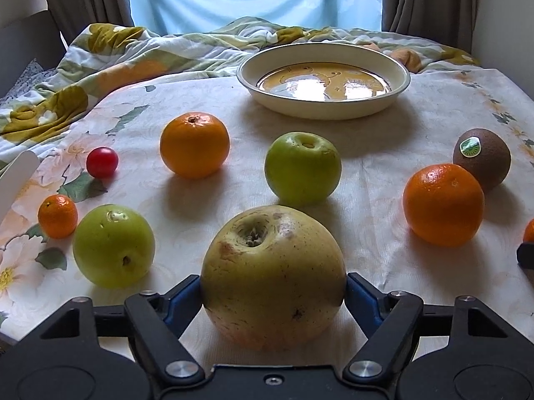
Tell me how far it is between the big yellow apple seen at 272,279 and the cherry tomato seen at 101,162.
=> 21 cm.
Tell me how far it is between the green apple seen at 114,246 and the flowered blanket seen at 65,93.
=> 93 cm.
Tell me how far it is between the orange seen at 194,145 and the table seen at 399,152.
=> 17 cm.
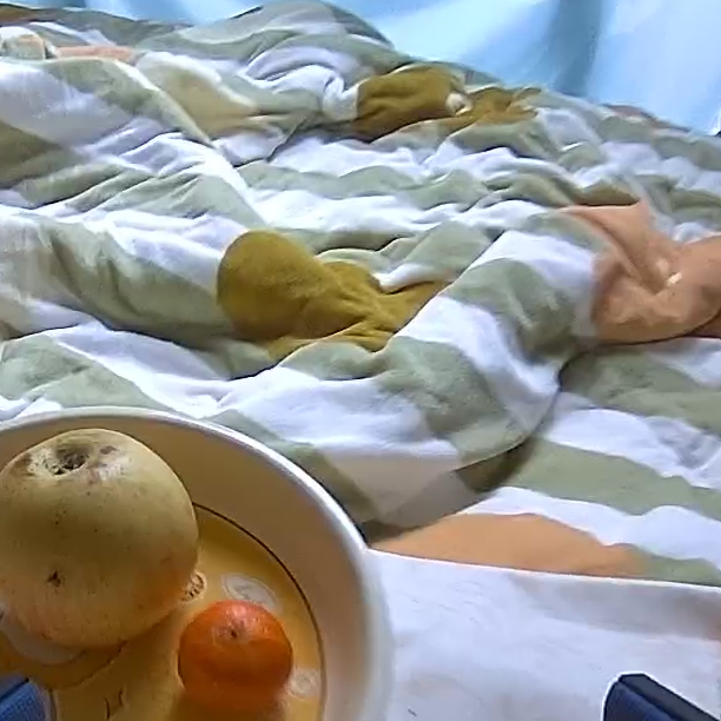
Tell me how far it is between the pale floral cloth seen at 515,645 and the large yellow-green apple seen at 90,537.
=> 15 cm.
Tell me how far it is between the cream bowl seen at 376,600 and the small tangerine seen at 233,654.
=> 5 cm.
